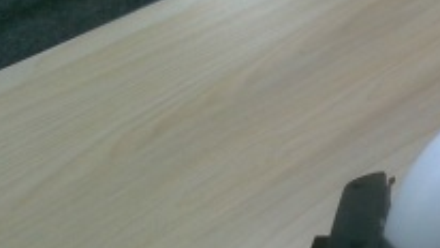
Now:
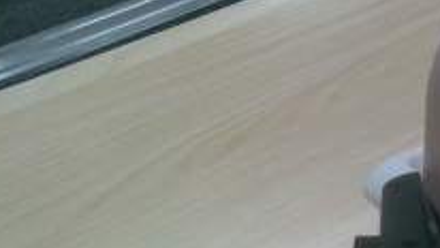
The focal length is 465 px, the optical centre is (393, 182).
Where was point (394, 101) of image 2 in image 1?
[311, 75]
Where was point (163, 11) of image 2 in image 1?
hidden
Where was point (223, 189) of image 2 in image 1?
[154, 169]
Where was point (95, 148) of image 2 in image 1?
[24, 145]
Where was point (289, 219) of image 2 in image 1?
[220, 189]
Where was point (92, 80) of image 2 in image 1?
[17, 84]
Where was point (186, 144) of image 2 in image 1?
[115, 132]
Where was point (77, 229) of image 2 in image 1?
[11, 222]
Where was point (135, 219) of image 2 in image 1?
[69, 205]
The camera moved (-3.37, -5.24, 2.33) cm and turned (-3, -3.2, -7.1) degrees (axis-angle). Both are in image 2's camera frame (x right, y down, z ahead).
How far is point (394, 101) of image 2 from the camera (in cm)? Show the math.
In image 1: (311, 75)
Lens distortion: small
Corrected for the turn = (311, 75) rotated by (3, 3.2, 7.1) degrees = (352, 42)
Disparity in y = 42 − 101 = -59 px
Pixels from centre = 42 − 182 = -140 px
Depth = (focal length × move down − pixels from centre × move ahead) ÷ disparity = (465 × (-5.24) − (-140) × 2.33) ÷ (-59) = (-2436.6 − (-326.2)) ÷ (-59) = -2110.4 ÷ (-59) = 35.8 cm
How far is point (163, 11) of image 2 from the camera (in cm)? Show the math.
In image 1: hidden, so can't triangulate
Depth ≈ 107.4 cm
